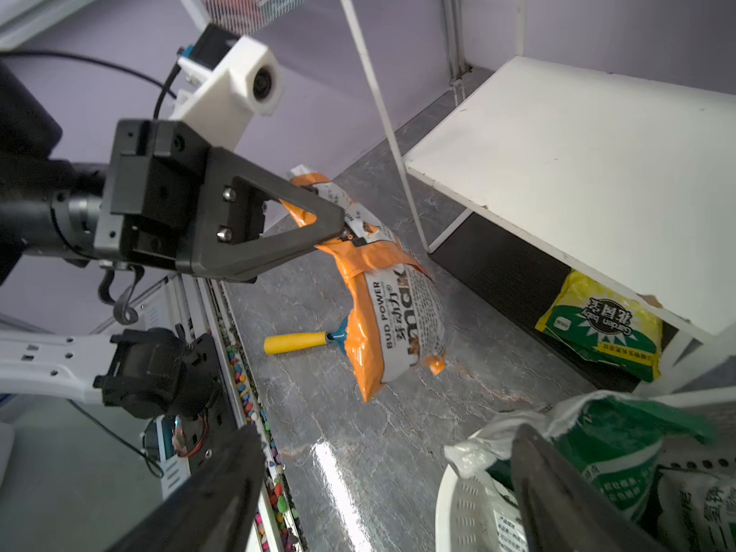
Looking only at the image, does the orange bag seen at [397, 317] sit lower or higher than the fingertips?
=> higher
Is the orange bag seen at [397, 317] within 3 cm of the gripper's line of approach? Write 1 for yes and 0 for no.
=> 1
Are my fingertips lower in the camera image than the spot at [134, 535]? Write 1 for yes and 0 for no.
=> 0
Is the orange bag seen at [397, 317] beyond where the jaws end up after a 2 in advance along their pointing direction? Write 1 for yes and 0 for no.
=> 1
